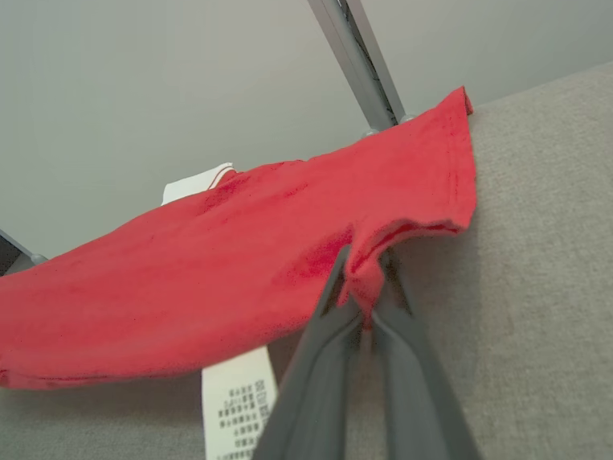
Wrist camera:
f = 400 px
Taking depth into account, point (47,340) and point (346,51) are 505 mm apart.
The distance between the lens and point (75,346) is 232 mm.
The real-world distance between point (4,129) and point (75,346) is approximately 798 mm.
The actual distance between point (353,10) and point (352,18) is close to 17 mm.
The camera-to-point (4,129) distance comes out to 836 mm.
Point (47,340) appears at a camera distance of 249 mm.
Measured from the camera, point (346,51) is 573 mm away.
